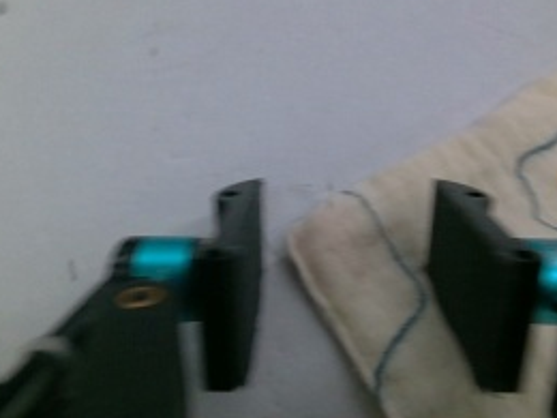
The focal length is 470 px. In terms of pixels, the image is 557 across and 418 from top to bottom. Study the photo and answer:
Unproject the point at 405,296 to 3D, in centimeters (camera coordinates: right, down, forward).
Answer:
(2.9, 2.0, 10.3)

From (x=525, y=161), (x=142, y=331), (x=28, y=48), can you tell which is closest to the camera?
(x=142, y=331)

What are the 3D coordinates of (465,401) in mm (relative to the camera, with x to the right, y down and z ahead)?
(35, 36, 85)

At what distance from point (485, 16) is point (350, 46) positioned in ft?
0.155

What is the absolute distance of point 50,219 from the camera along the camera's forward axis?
0.398 ft

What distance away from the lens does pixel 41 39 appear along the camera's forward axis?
0.152 meters

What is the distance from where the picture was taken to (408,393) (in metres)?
0.097

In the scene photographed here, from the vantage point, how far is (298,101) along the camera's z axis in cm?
13.5

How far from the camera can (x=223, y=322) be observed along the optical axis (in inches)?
2.96

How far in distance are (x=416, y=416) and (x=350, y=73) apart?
0.095 m

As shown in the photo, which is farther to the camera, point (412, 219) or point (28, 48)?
point (28, 48)

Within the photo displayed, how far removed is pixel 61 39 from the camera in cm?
15.1

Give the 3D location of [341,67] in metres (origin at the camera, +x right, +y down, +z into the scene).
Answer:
(0.019, -0.043, 0.140)

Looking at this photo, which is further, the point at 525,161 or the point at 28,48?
the point at 28,48

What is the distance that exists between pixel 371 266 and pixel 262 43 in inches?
3.14

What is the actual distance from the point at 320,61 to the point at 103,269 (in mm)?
86

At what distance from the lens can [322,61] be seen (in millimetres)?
142

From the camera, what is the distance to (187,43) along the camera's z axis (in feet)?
0.485

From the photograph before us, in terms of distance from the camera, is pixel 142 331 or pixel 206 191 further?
pixel 206 191

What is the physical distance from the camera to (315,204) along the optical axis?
119mm

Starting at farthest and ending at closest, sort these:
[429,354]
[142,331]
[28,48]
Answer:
1. [28,48]
2. [429,354]
3. [142,331]

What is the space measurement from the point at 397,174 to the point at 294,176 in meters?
0.027

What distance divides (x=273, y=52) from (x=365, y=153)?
46mm
